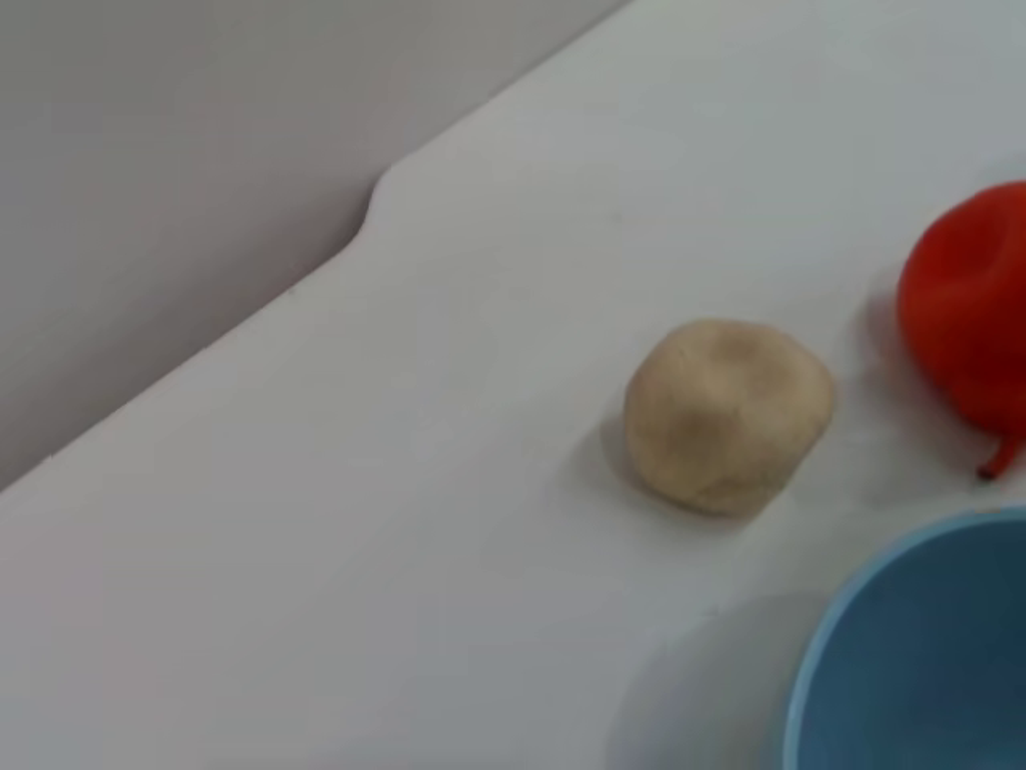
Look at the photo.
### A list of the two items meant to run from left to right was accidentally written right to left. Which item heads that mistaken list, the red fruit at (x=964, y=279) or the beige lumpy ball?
the red fruit

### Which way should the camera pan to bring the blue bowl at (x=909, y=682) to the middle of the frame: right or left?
right

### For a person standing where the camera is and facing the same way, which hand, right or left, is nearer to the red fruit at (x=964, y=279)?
right

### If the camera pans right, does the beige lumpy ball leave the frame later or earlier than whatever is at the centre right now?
later

